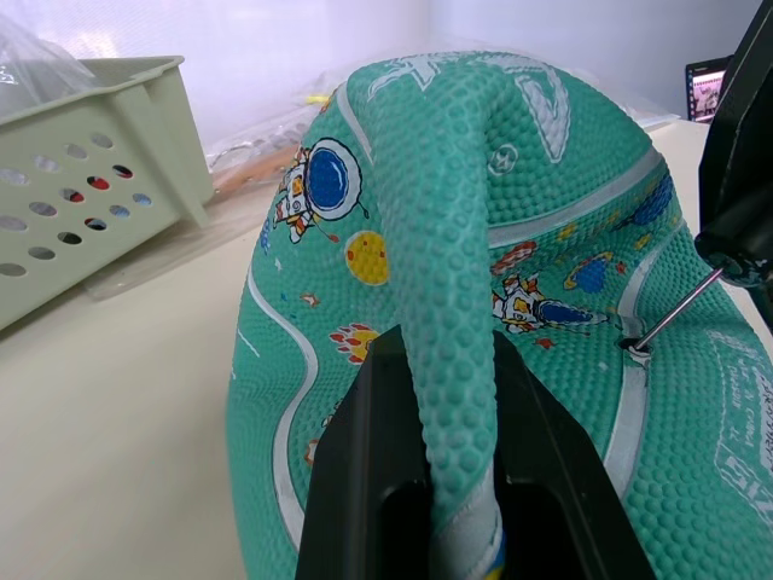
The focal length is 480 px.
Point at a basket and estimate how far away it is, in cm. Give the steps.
Position in the image: (103, 166)
Edges: (45, 104), (122, 253)
Apparent size = sqrt((122 - 45)**2 + (253 - 104)**2) = 168 px
Real size ~ 10.0 cm
Depth = focal length * real size / apparent size = 480 * 10.0 / 168 = 28.6 cm
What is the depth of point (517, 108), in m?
0.08
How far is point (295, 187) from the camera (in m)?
0.11
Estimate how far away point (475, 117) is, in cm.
7.0
